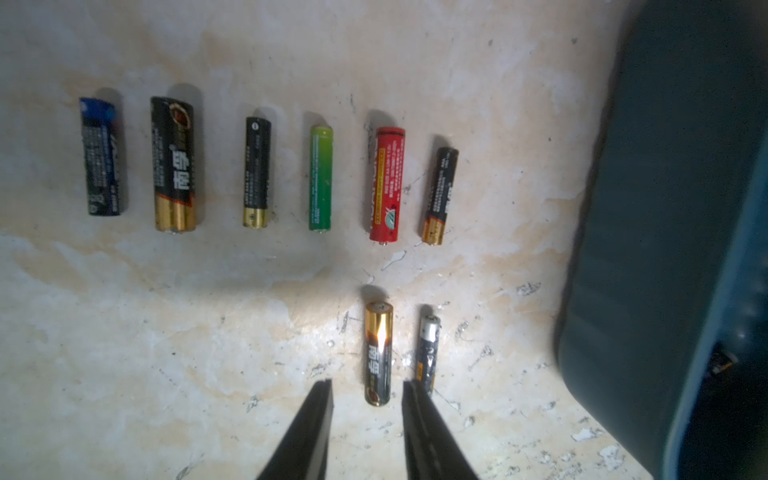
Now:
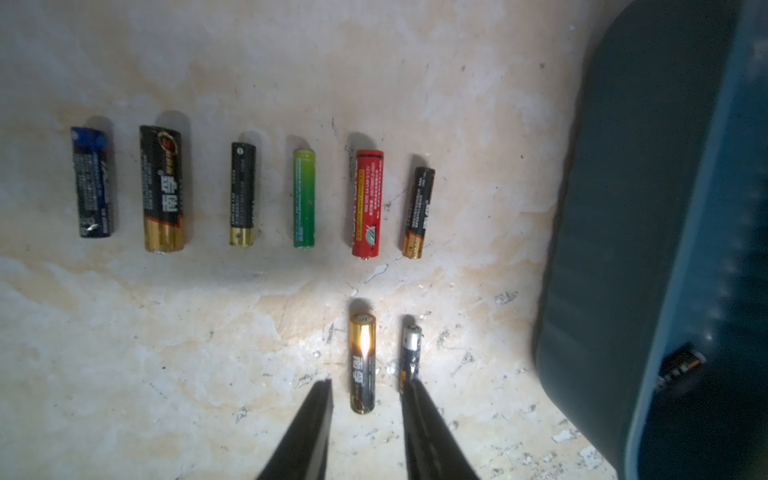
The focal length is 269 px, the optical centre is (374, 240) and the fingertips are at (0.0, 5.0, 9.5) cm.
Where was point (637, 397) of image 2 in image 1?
[684, 393]
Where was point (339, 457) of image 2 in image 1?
[351, 450]
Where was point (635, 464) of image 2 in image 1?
[675, 464]
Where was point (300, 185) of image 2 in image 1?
[317, 164]
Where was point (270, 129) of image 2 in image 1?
[286, 105]
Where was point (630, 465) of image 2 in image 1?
[669, 465]
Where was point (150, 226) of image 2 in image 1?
[161, 204]
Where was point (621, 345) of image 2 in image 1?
[665, 337]
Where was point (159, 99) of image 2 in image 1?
[170, 70]
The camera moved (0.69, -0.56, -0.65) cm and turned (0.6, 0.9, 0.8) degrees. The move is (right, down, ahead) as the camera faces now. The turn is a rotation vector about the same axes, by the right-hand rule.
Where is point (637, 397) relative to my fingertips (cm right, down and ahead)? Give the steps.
Match in image 1: (684, 393)
Lens distortion: small
Without the rotation = (684, 393) rotated by (-0.6, -0.9, -0.8) degrees = (678, 390)
Parallax in x = 678 − 637 = 41 px
Pixels from centre = 678 − 374 = 304 px
Depth = (focal length × move right − pixels from centre × move ahead) ÷ parallax = (269 × 0.69 − 304 × (-0.65)) ÷ 41 = (185.61 − (-197.6)) ÷ 41 = 383.21 ÷ 41 = 9.3 cm
Right of the camera ≈ 9.1 cm
Down from the camera ≈ 5.1 cm
Offset = (right, down, depth) − fingertips = (9.1, 5.1, 9.3) − (0.0, 5.0, 9.5) = (9.1, 0.1, -0.2) cm
Is that point where the fingertips would close? no
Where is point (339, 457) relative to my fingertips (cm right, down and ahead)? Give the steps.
Match in image 1: (351, 450)
Lens distortion: small
Without the rotation = (351, 450) rotated by (-0.6, -0.9, -0.8) degrees = (350, 455)
Parallax in x = 350 − 339 = 11 px
Pixels from centre = 350 − 374 = -24 px
Depth = (focal length × move right − pixels from centre × move ahead) ÷ parallax = (269 × 0.69 − (-24) × (-0.65)) ÷ 11 = (185.61 − 15.6) ÷ 11 = 170.01 ÷ 11 = 15.5 cm
Right of the camera ≈ -2.0 cm
Down from the camera ≈ 11.7 cm
Offset = (right, down, depth) − fingertips = (-2.0, 11.7, 15.5) − (0.0, 5.0, 9.5) = (-2.0, 6.7, 6.0) cm
Is that point where the fingertips would close? no
